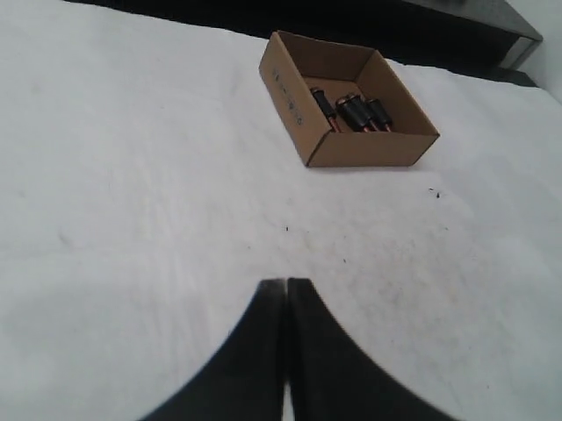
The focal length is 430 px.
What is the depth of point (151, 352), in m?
0.258
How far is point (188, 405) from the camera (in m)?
0.064
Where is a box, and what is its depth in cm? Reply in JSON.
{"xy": [369, 148], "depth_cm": 43.2}
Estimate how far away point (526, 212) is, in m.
0.517
